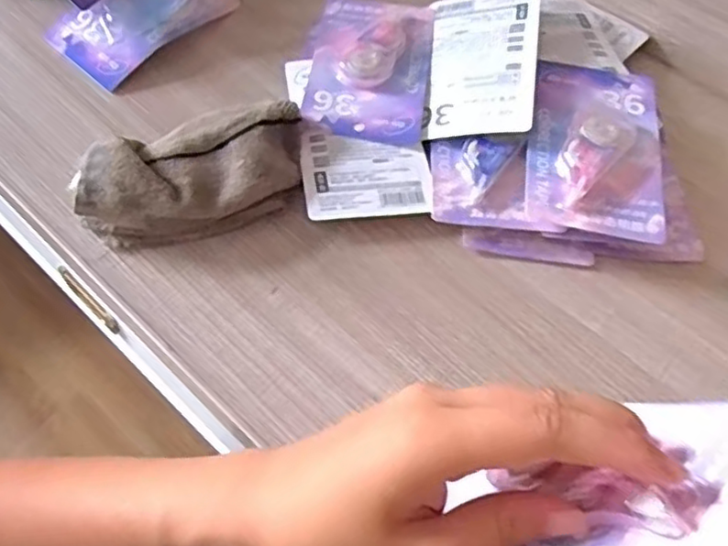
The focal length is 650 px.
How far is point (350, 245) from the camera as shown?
460 millimetres

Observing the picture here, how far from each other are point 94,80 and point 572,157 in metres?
0.383

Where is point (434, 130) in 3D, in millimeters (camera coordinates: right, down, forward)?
(53, -111, 509)

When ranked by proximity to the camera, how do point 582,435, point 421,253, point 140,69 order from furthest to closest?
point 140,69 > point 421,253 > point 582,435

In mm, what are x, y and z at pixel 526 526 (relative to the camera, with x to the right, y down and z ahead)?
(53, 83, 221)

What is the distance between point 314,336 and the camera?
42.8 centimetres

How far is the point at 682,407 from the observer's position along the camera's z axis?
0.262 metres

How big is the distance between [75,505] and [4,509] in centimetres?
3.5

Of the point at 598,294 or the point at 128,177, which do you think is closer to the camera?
the point at 128,177

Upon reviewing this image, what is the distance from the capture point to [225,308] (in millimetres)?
426

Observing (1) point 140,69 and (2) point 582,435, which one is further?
(1) point 140,69

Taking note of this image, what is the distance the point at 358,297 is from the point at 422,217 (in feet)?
0.256

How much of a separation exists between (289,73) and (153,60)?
0.384 feet

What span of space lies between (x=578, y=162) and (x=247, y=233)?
0.239 m

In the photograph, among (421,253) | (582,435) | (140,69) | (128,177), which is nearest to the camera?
(582,435)

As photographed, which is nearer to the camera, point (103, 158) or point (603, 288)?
point (103, 158)

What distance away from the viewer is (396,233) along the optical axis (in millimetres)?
470

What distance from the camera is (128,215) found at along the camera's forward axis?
0.419 meters

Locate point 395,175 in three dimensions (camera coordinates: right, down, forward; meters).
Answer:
(0.022, -0.072, 0.483)

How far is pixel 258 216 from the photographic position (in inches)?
17.95

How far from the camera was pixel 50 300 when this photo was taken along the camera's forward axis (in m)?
1.291

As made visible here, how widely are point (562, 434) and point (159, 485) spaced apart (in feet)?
0.525

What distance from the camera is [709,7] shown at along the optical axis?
56.2 cm
